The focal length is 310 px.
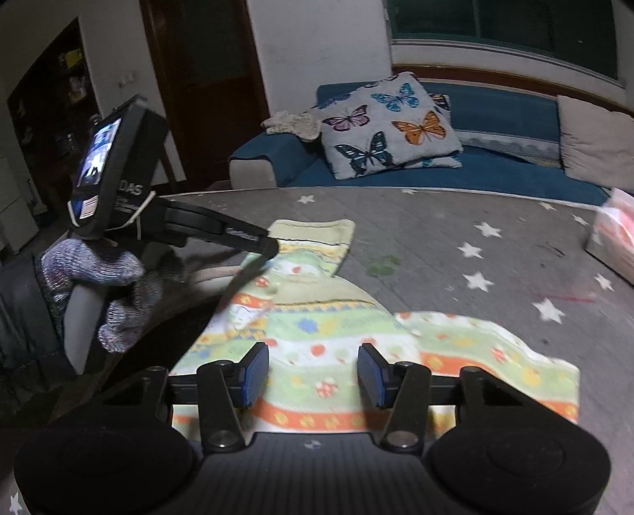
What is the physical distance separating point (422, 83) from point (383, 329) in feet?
5.334

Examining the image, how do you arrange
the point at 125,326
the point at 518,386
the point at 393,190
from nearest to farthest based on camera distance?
the point at 518,386
the point at 125,326
the point at 393,190

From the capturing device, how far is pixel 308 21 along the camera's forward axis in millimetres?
1384

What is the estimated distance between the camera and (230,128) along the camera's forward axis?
6.848 feet

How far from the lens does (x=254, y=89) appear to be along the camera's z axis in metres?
1.731

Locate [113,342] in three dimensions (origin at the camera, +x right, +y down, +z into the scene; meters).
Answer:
(-0.135, 0.054, 0.164)

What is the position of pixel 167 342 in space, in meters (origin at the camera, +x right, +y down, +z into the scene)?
(-0.134, 0.074, 0.241)

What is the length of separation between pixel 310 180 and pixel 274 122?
37.0cm

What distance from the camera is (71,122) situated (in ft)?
7.489

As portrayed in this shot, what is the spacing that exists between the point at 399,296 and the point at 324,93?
1620 millimetres

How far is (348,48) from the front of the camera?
1.447m

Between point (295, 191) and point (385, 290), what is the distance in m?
0.240

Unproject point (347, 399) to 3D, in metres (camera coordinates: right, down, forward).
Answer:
(0.017, 0.077, 0.153)

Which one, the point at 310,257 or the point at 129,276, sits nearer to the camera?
the point at 129,276

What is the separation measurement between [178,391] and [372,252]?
0.237 metres

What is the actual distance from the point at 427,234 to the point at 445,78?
174.8 cm

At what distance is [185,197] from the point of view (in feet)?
1.650

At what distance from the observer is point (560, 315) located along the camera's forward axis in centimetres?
19.2

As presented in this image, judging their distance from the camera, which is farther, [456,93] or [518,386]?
[456,93]

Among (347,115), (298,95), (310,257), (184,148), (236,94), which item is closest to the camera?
(310,257)

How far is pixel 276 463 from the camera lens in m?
0.047

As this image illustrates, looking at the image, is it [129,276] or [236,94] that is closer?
[129,276]

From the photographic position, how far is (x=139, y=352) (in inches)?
9.19
